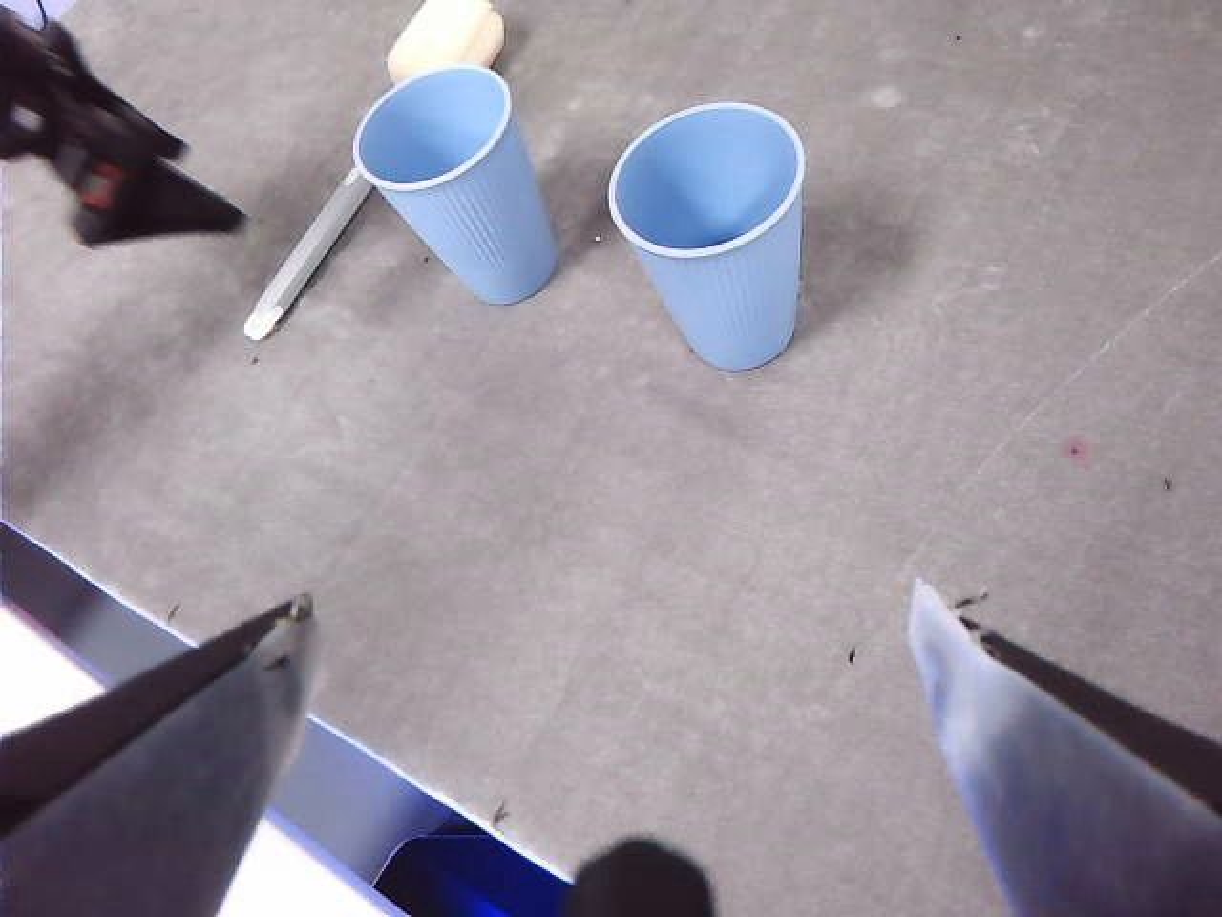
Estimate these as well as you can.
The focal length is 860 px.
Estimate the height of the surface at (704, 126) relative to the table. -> 10.0 cm
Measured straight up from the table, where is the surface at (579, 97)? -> 0.0 cm
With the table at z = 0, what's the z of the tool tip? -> 24.5 cm
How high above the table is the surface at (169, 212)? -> 11.4 cm
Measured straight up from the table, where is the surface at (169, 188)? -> 12.2 cm
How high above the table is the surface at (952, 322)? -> 0.0 cm
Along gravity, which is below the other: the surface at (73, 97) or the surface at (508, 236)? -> the surface at (508, 236)
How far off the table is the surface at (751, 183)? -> 7.0 cm
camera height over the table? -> 37.1 cm
